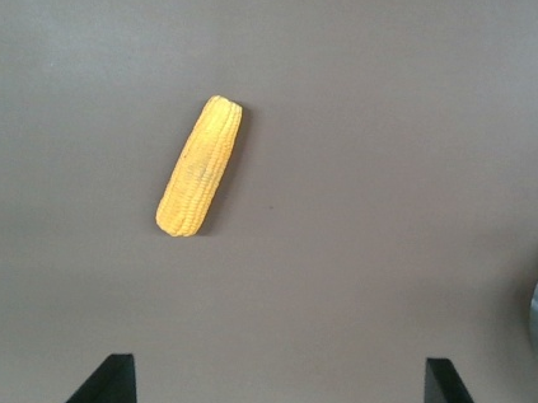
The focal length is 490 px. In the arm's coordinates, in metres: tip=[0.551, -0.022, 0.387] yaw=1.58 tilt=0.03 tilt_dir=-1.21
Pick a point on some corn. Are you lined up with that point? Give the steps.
Corn: pixel (193, 182)
Where the gripper would land: (315, 199)
Offset right in the image ≈ -0.124 m
Offset up in the image ≈ 0.025 m
Image right, in the arm's axes = (cos(yaw), sin(yaw)) = (cos(1.58), sin(1.58)) = (-0.009, 1.000)
Image up, in the arm's axes = (-sin(yaw), cos(yaw)) = (-1.000, -0.009)
Move = offset right * image right + offset up * image up = -0.124 * (-0.009, 1.000) + 0.025 * (-1.000, -0.009) = (-0.024, -0.124) m
Goal = tip + move = (0.551, -0.022) + (-0.024, -0.124) = (0.527, -0.146) m
Length of the move = sqrt((-0.024)^2 + (-0.124)^2) = 0.126 m
Lined up (within 0.02 m)? 0.126 >= 0.02, so no
